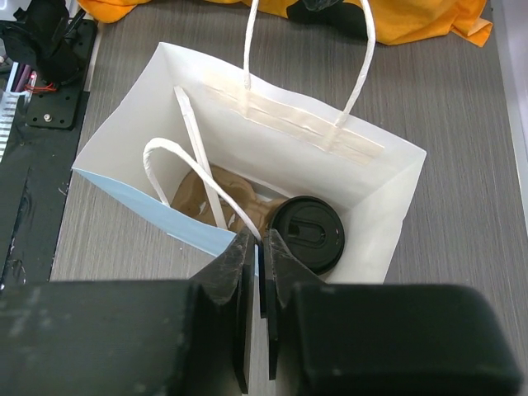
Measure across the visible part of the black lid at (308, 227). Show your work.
Actual size ≈ 8.3 cm
Endpoints: (284, 203), (339, 258)
Size in pixels = √((339 − 284)² + (258 − 203)²) = 78 px
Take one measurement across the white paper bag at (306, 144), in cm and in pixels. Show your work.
Actual size ≈ 21.4 cm
Endpoints: (121, 103), (420, 170)
Size in pixels = √((420 − 121)² + (170 − 103)²) = 306 px
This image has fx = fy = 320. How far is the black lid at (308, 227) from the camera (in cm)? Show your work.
Distance = focal length × actual size / size in pixels = 320 × 8.3 / 78 = 34.1 cm
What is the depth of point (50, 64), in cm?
45.2
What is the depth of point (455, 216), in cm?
49.9
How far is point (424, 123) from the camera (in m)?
0.538
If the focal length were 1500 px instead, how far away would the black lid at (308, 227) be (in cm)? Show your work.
Distance = focal length × actual size / size in pixels = 1500 × 8.3 / 78 = 159.6 cm
